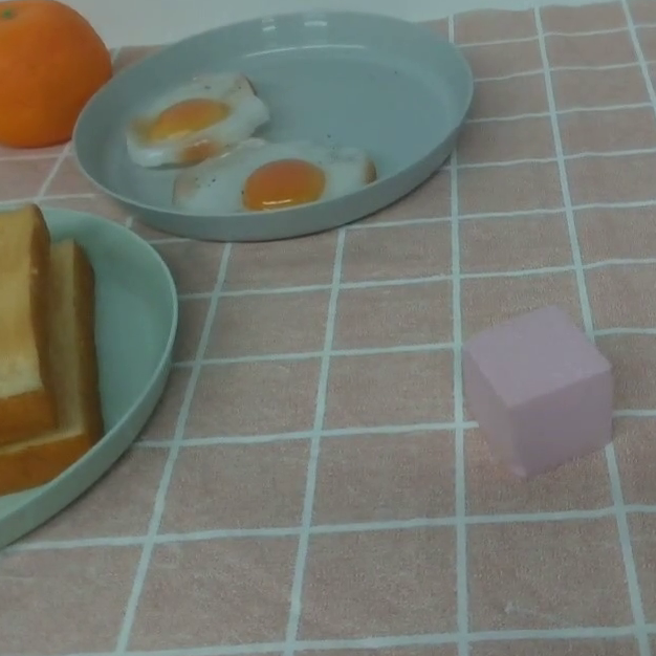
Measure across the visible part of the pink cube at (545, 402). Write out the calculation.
True size ≈ 4.7 cm
Edge pixels: (512, 318), (569, 461)
Size in the image = √((569 − 512)² + (461 − 318)²) = 154 px
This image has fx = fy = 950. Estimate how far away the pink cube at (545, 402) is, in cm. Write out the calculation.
Distance from the camera = focal length × true size / size in the image = 950 × 4.7 / 154 = 29.0 cm
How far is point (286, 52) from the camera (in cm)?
51.6
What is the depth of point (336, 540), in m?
0.29
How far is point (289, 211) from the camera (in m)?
0.39
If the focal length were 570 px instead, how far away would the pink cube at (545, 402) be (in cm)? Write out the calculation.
Distance from the camera = focal length × true size / size in the image = 570 × 4.7 / 154 = 17.4 cm
